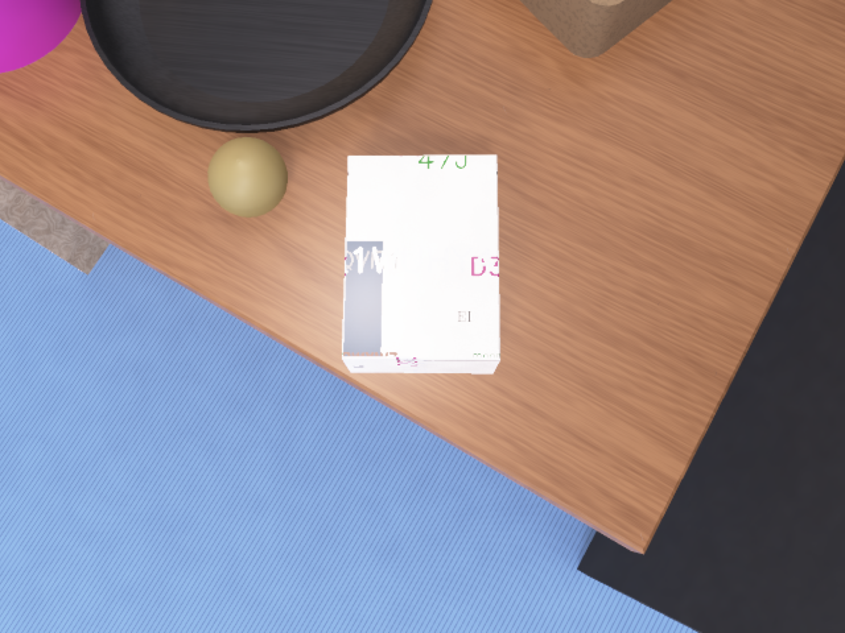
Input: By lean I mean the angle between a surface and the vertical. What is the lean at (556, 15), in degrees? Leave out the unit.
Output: 0
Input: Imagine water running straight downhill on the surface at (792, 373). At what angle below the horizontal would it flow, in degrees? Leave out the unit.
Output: 90
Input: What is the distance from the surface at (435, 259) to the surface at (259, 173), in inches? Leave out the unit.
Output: 4.2
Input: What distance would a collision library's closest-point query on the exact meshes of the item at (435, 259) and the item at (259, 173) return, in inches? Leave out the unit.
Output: 1.4
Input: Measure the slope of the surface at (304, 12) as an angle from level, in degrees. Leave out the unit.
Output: 0
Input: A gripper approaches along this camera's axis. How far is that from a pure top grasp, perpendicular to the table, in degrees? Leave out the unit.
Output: 13
